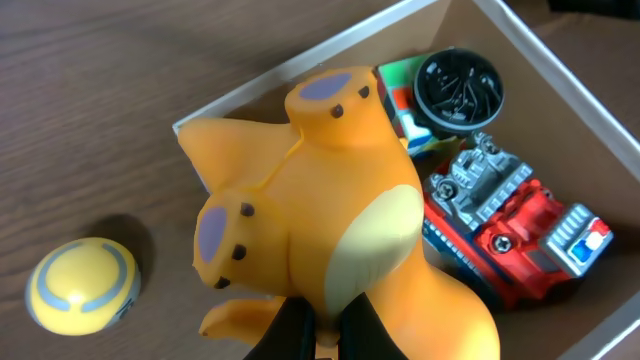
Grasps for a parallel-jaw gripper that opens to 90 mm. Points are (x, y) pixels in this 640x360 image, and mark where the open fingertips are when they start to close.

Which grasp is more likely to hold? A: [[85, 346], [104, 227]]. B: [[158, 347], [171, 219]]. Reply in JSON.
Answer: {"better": "A", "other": "misses"}

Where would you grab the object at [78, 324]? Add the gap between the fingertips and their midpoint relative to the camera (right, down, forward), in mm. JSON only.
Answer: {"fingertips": [[89, 351], [104, 222]], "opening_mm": 79, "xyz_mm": [-146, 66, 207]}

